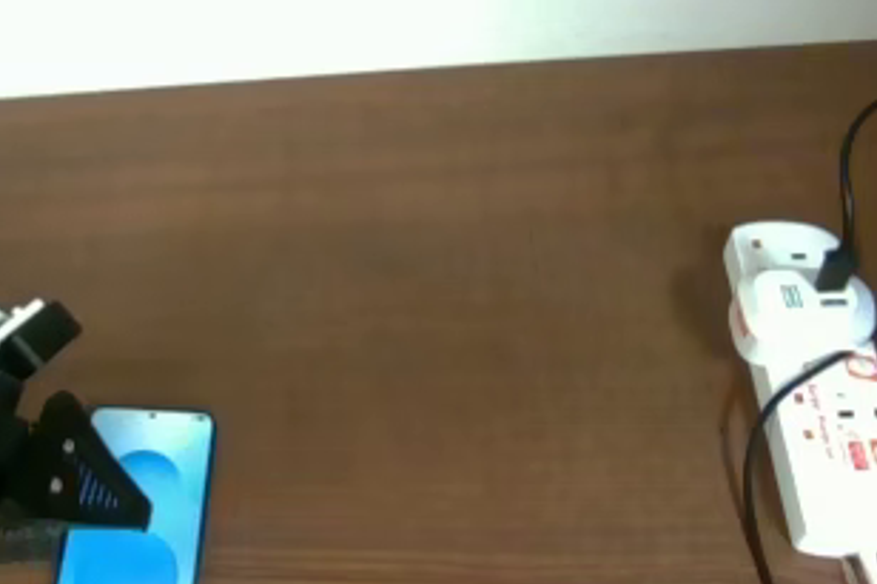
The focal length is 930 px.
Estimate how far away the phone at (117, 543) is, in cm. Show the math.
Physical size ≈ 7.5 cm
Edge pixels: (66, 537), (199, 554)
Apparent size = √((199 - 66)² + (554 - 537)²) = 134 px
Depth = focal length × physical size / apparent size = 930 × 7.5 / 134 = 52.1 cm
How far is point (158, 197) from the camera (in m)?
0.67
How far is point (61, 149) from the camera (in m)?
0.71
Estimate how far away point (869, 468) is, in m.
0.48
